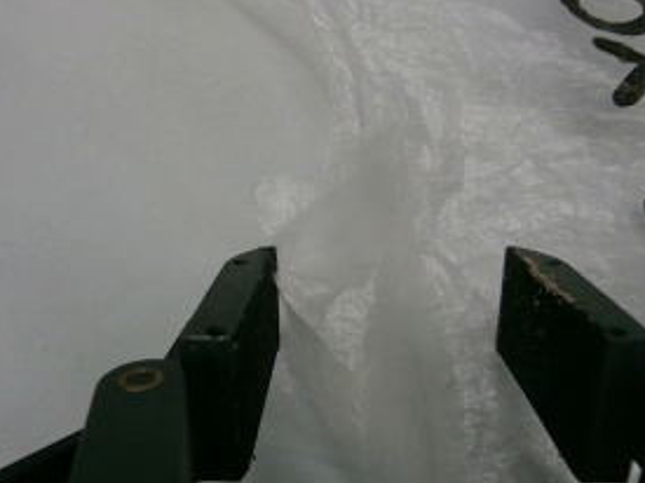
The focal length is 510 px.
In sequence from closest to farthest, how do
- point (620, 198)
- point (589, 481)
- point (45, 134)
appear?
point (589, 481), point (620, 198), point (45, 134)

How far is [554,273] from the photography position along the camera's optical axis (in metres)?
0.085

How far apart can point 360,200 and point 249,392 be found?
0.059 m

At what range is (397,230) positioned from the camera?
120mm

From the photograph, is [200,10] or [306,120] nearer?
[306,120]

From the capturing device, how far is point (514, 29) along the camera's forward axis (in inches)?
6.27

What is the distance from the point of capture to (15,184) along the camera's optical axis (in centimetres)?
14.2

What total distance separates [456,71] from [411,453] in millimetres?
112

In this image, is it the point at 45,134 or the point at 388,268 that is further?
the point at 45,134

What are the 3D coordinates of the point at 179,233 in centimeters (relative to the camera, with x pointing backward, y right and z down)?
(-13.2, -3.6, -0.2)

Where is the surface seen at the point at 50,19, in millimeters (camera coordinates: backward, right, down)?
(-167, -88, -72)

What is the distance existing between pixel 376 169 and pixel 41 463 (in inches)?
3.69

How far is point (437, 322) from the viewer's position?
0.105 meters

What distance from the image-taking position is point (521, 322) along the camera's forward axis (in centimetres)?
8.9

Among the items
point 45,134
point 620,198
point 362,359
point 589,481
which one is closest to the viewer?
point 589,481

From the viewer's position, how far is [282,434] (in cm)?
9.2

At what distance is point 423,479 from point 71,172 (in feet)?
0.389

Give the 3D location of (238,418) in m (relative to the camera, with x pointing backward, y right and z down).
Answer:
(-0.072, -0.012, 0.025)

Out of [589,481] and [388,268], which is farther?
[388,268]

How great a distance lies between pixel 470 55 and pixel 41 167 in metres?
0.131

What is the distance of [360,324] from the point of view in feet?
0.346

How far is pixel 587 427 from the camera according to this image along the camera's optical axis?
2.85 inches

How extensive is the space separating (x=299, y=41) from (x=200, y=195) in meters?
0.058
